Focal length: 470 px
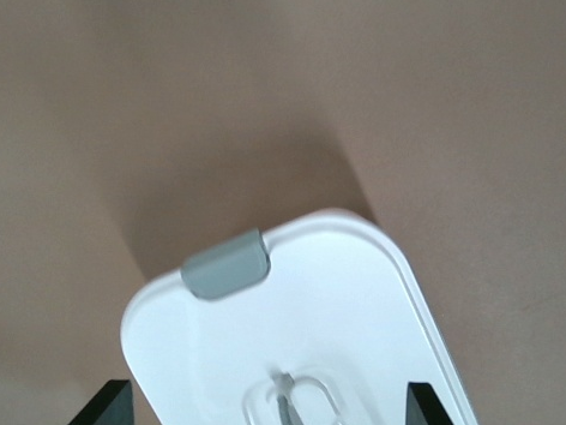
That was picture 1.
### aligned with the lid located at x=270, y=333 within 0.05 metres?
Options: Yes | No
Yes

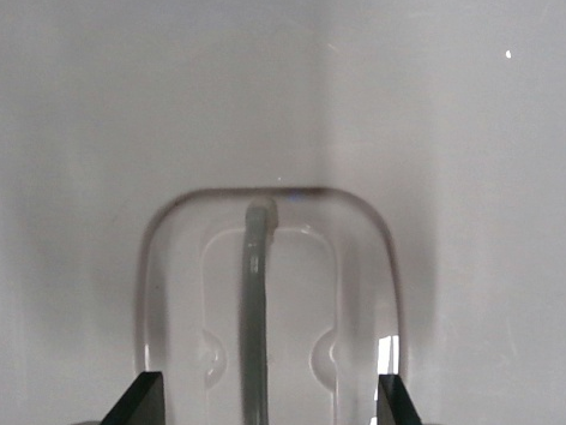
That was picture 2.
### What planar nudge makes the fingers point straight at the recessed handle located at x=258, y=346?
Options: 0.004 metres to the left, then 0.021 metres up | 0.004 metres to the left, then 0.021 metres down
0.004 metres to the left, then 0.021 metres up

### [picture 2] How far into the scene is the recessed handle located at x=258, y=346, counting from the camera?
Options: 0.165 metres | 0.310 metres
0.165 metres

